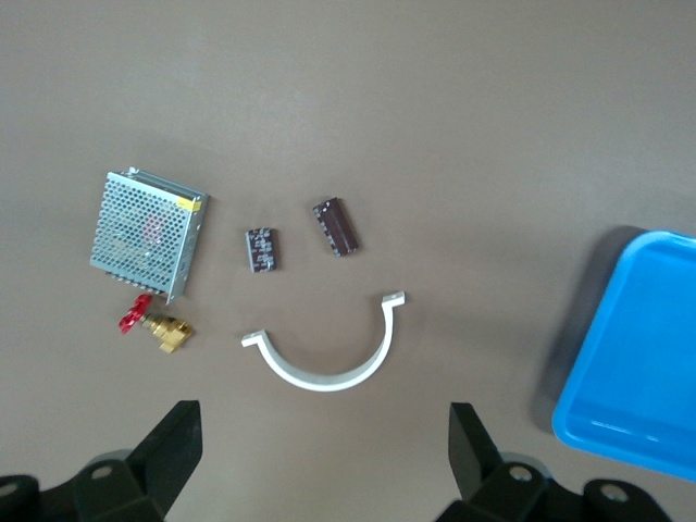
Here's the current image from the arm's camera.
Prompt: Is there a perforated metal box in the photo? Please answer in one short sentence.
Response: Yes, there is a perforated metal box in the photo.

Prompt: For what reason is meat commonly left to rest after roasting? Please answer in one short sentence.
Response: Meat is rested so that it retains more of its juices when it is carved.

Prompt: How far back from the lens is the point at (139,27) (cm)?
Response: 44.7

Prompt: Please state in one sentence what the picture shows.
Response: The picture shows a perforated metal box, a brass fitting with a red handle, two small dark components, a white curved piece and a blue tray on a plain greyish surface, with black gripper fingers at the lower edge.

Prompt: In this picture, how far from the camera is the red handle seen at (135,313) (cm)?
Response: 48.4

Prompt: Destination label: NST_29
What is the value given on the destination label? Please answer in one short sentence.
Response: The destination label is NST_29.

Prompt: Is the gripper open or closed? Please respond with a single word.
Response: Open

